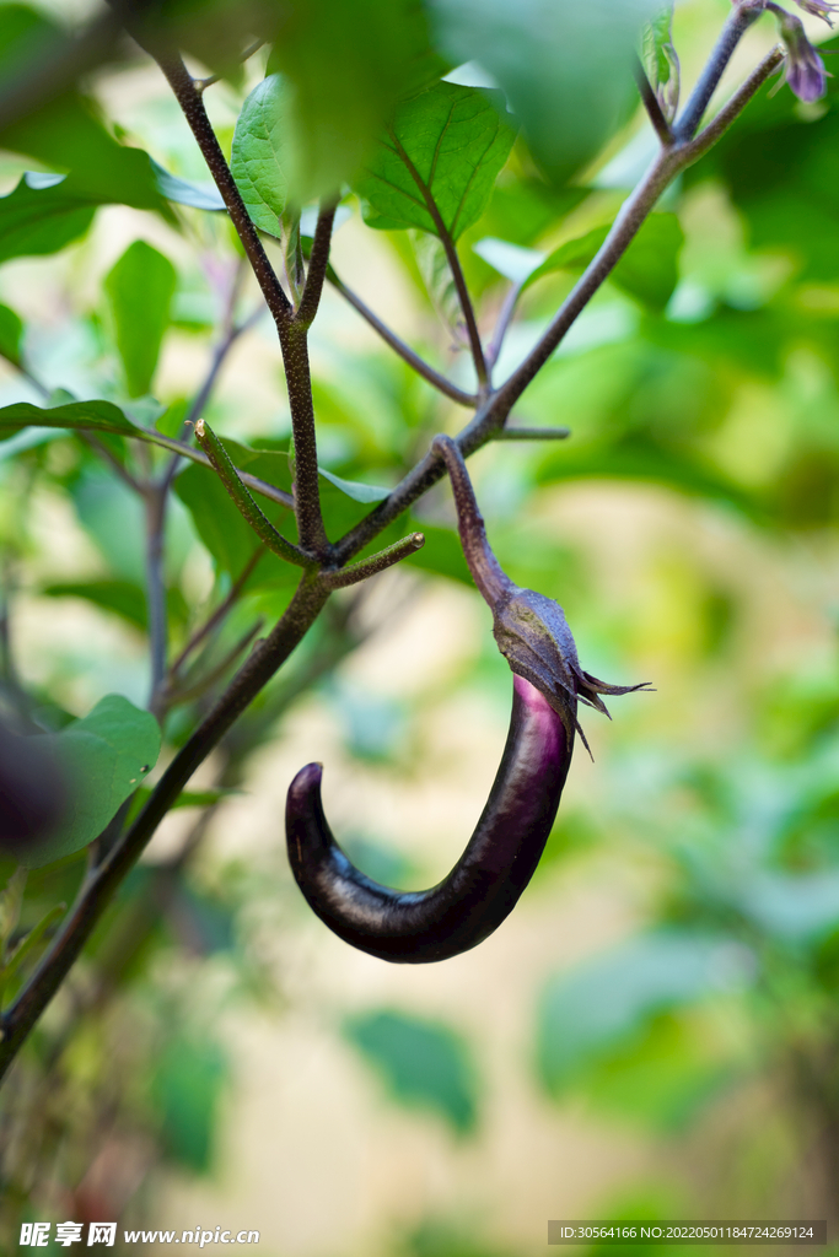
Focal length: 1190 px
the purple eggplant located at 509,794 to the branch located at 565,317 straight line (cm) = 17
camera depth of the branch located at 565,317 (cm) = 40
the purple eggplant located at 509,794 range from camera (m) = 0.33
